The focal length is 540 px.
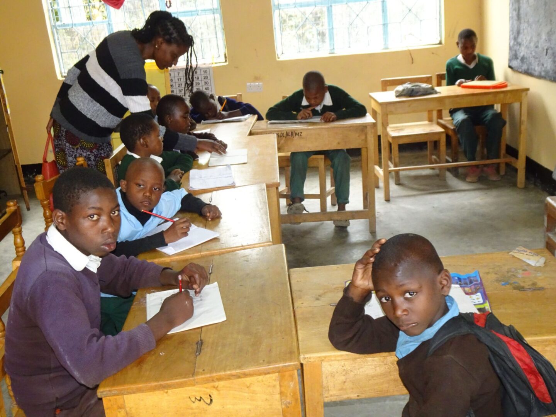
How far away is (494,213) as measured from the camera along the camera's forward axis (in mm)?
4023

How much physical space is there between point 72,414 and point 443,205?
348cm

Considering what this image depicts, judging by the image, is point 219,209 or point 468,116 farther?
point 468,116

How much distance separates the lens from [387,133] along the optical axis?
468 cm

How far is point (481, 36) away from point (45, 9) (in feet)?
14.8

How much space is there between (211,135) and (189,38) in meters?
0.99

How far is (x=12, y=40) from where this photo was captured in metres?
5.58

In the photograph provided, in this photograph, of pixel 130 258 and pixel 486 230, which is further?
pixel 486 230

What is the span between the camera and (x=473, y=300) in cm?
145

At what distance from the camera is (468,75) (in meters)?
5.02

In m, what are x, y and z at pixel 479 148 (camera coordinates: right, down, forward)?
(1.92, -0.57, 5.15)

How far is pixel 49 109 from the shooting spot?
19.0 feet

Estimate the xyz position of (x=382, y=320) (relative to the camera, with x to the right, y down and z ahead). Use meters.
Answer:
(0.26, 0.28, 1.37)

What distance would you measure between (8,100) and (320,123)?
3.72m

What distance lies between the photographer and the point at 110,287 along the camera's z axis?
165 cm

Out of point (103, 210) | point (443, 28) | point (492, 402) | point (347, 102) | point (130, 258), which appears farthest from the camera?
point (443, 28)

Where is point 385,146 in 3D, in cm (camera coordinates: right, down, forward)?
(88, -51, 448)

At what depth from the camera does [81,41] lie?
5660mm

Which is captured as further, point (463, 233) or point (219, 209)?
point (463, 233)

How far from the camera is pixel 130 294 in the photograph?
1.72 metres

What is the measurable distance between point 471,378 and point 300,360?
405 millimetres

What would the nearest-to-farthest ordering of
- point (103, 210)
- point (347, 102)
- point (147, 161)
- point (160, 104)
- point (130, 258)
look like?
1. point (103, 210)
2. point (130, 258)
3. point (147, 161)
4. point (160, 104)
5. point (347, 102)

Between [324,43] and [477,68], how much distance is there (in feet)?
5.23
